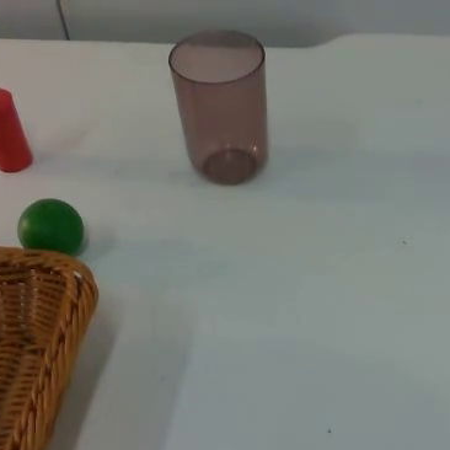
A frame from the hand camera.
> I'd like to know the width of the cup seen at (215, 92).
6.4 cm
> I need the length of the cup seen at (215, 92).
11.2 cm
